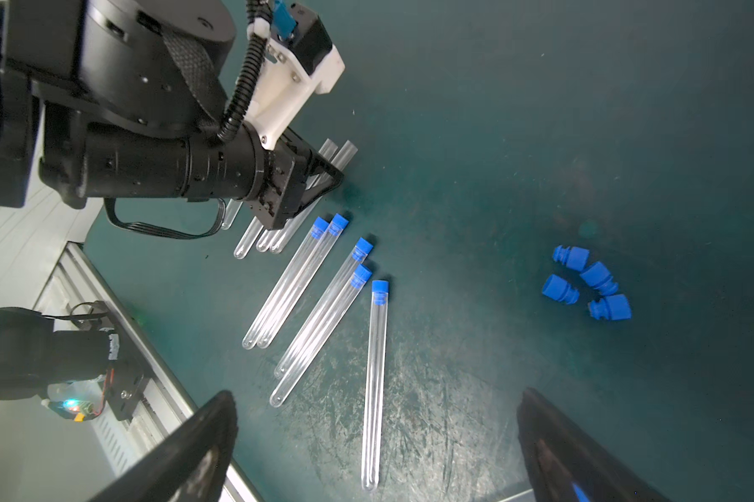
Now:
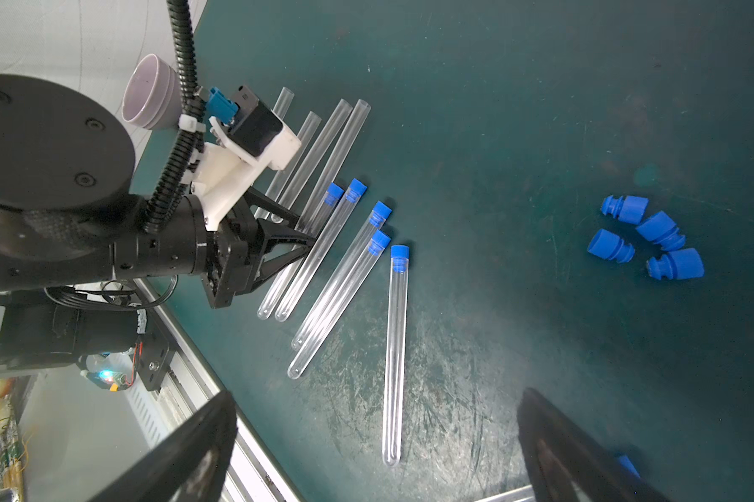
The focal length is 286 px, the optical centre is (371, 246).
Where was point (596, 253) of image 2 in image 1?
[549, 295]
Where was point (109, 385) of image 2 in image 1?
[73, 415]
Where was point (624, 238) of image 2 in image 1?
[570, 283]
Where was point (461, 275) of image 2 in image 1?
[435, 309]
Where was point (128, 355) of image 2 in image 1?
[97, 382]
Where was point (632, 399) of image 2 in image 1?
[578, 423]
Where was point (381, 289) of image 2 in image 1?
[362, 320]
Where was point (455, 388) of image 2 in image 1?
[429, 415]
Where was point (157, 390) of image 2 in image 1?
[128, 420]
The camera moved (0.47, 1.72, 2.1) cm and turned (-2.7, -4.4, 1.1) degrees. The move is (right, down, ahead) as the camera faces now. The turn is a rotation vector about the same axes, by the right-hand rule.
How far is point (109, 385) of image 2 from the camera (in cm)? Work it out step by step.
In image 1: (73, 415)
Lens distortion: small, but non-square pixels can throw off triangulation
Estimated depth ≈ 41.4 cm
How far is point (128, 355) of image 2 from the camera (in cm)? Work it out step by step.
In image 1: (97, 382)
Lens distortion: small, but non-square pixels can throw off triangulation
Estimated depth ≈ 41.5 cm
